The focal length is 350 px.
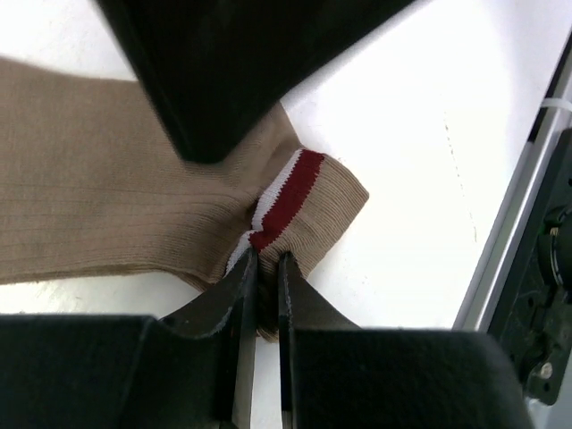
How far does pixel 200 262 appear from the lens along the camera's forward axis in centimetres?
14.9

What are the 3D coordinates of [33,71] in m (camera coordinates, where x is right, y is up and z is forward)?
(-0.095, 0.055, 0.131)

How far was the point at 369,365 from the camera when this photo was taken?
3.1 centimetres

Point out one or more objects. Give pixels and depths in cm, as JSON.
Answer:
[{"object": "tan-brown sock", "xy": [108, 188], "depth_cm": 13.7}]

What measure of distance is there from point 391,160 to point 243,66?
154 mm

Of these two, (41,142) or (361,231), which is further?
(361,231)

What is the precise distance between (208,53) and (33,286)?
118 mm

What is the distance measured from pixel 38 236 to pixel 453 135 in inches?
9.10

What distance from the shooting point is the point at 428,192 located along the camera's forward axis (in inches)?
8.38

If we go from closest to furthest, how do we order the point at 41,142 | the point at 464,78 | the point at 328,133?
the point at 41,142
the point at 328,133
the point at 464,78

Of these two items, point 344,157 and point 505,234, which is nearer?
point 344,157

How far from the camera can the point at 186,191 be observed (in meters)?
0.148

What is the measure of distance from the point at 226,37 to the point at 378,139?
0.507 feet

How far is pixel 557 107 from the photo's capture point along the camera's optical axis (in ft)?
0.904

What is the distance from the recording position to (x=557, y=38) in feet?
0.942

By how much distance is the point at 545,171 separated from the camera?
26.1cm

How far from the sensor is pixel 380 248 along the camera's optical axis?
0.194 m

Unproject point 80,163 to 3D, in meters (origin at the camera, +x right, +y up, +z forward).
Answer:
(-0.078, 0.021, 0.133)
